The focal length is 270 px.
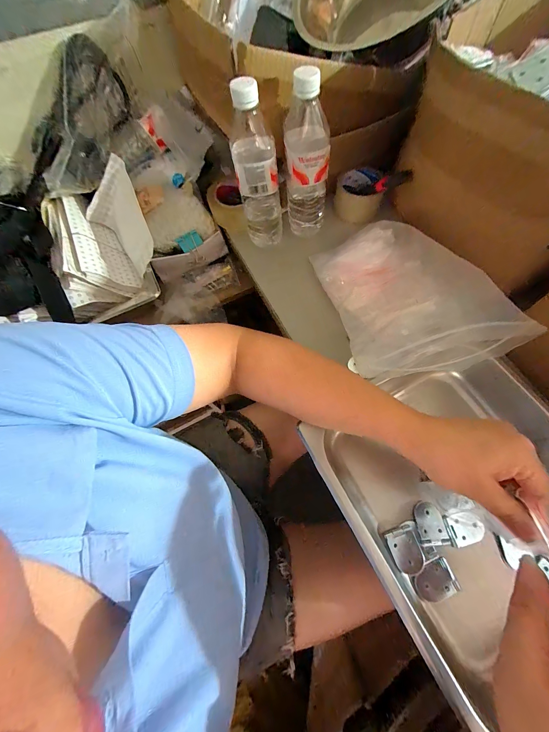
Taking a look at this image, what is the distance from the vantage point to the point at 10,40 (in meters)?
0.425

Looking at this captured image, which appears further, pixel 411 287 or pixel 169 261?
pixel 169 261

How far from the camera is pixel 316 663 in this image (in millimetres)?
681

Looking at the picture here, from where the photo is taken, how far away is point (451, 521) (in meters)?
0.314

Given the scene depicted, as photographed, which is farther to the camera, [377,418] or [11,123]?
[11,123]

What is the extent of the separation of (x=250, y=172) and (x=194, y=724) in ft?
1.796

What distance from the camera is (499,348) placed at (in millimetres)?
294

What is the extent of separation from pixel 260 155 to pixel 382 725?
923 millimetres

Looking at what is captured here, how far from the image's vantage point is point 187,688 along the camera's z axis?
0.210m

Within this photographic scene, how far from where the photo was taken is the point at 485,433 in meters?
0.213

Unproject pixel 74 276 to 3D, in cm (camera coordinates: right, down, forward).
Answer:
(-32.3, -15.0, 46.5)

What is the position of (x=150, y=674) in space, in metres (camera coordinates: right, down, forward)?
(-0.083, 0.208, 0.203)

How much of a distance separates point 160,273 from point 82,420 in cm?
44.5

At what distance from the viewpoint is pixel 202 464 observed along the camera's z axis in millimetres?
309

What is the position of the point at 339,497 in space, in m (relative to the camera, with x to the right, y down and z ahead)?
(0.072, 0.137, 0.293)

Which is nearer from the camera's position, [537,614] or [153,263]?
[537,614]

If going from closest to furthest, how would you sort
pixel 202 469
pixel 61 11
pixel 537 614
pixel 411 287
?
1. pixel 537 614
2. pixel 202 469
3. pixel 411 287
4. pixel 61 11

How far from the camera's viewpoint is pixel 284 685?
31.91 inches

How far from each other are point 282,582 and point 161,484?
321 mm

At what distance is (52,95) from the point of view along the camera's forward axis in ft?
1.625

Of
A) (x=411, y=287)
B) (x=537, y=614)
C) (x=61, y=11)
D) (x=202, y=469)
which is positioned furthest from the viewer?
(x=61, y=11)

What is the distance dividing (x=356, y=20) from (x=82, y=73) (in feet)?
1.508

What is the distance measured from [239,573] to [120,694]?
0.165 meters
